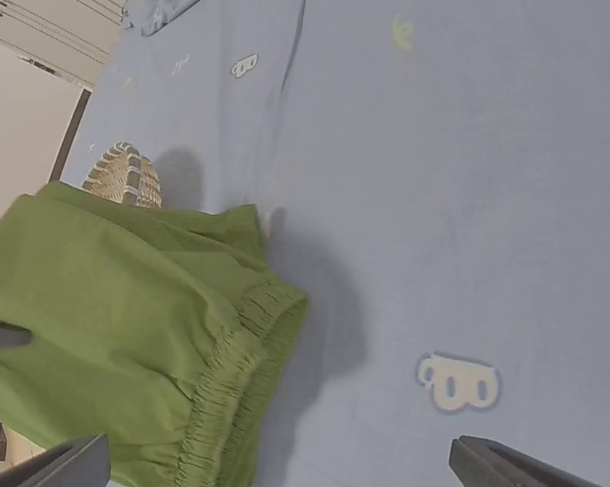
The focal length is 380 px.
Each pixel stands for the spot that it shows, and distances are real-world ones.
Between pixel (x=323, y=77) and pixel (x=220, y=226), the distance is 188 mm.
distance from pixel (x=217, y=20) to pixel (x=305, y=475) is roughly 668 mm
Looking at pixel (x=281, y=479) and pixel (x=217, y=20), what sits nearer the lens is pixel (x=281, y=479).
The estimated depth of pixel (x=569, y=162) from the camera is 205 mm.
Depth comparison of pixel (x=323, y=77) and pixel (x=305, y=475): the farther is pixel (x=323, y=77).
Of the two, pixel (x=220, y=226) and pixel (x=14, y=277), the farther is pixel (x=220, y=226).
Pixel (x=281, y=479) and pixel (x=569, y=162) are 298 mm apart.
